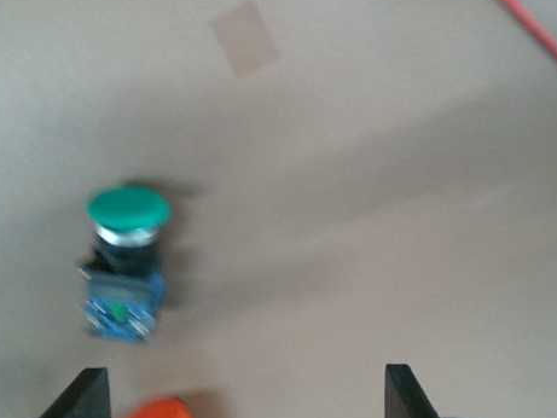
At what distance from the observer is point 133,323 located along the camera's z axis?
24.7cm

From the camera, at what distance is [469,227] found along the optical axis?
0.851 ft

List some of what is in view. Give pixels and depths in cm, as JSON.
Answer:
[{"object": "green button", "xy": [125, 255], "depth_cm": 23.4}]

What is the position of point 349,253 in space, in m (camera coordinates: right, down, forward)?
(0.040, 0.025, 0.265)

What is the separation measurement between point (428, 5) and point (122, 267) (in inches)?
7.72

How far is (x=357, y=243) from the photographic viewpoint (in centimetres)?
26.3

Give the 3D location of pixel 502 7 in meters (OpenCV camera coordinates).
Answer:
(0.106, -0.095, 0.218)

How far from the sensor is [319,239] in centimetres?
26.2

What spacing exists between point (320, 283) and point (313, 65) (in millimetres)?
122

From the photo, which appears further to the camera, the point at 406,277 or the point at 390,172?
the point at 406,277

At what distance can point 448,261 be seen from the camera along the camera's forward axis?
10.52 inches

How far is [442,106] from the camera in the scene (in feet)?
0.771

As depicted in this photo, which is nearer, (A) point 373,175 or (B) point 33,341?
(A) point 373,175

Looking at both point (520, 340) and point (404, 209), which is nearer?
point (404, 209)

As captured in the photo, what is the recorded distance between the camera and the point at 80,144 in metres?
0.242

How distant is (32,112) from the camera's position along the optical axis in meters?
0.236

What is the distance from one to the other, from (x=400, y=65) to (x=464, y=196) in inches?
3.13

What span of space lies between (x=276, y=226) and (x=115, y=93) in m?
0.108
